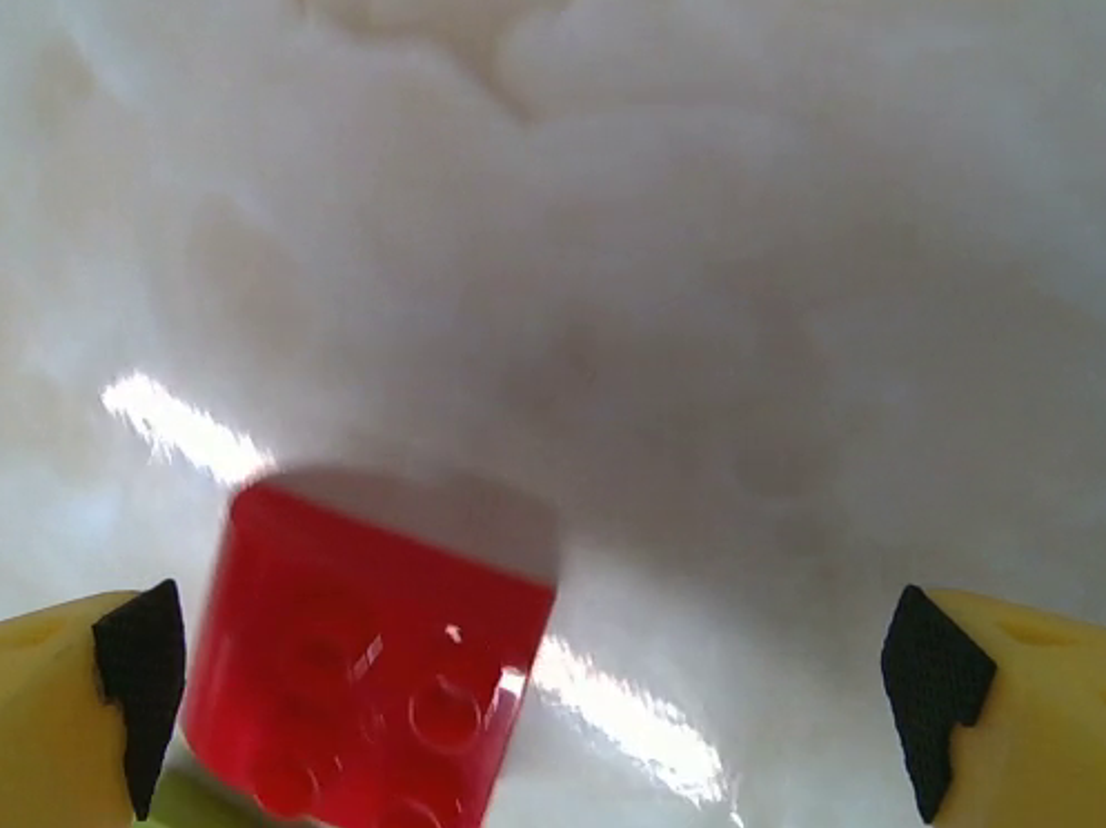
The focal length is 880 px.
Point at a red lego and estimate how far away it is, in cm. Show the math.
Pixel: (363, 657)
Endpoints: (204, 625), (513, 726)
Size in the image = √((513 − 204)² + (726 − 625)²) = 325 px
True size ≈ 4.3 cm
Distance from the camera = focal length × true size ÷ size in the image = 880 × 4.3 ÷ 325 = 11.6 cm
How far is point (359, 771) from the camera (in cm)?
10.7
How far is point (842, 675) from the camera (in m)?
0.114
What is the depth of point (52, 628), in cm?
8.0
